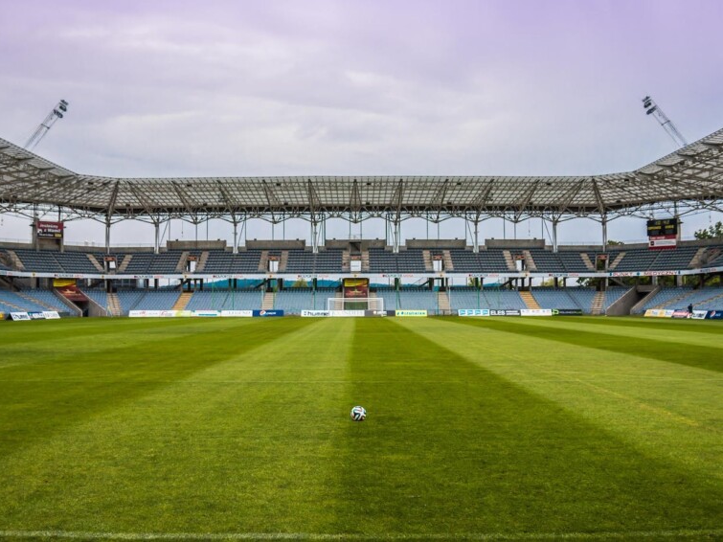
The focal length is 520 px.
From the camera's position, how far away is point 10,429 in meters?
7.62

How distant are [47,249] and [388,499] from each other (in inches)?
2954

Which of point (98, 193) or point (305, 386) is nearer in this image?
point (305, 386)

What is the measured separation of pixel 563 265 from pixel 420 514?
7086cm

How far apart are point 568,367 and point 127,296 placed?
64752 mm

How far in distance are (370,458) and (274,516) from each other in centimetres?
182

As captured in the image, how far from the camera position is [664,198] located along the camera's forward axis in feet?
206

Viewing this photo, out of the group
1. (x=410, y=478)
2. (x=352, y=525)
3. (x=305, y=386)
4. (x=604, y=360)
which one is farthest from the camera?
(x=604, y=360)

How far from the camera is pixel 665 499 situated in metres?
4.91

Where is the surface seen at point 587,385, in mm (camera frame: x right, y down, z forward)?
(4850, 2457, 11268)

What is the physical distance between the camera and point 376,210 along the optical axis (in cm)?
6951

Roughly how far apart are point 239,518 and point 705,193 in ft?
221

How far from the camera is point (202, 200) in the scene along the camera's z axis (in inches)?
2603

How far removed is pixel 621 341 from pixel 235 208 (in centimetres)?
5503

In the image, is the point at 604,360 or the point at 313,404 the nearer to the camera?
the point at 313,404

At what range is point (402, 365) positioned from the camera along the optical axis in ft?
49.0

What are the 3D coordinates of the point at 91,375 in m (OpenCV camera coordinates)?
(-6.67, 2.59, 12.95)

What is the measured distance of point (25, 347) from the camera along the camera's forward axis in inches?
813

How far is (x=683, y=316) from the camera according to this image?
50214mm

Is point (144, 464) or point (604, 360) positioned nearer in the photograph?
point (144, 464)

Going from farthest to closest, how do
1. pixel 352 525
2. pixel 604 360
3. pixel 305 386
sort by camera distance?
pixel 604 360 → pixel 305 386 → pixel 352 525

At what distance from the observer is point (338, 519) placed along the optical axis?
14.9ft

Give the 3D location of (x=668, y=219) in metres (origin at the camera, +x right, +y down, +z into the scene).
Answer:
(35.82, -5.97, 61.20)
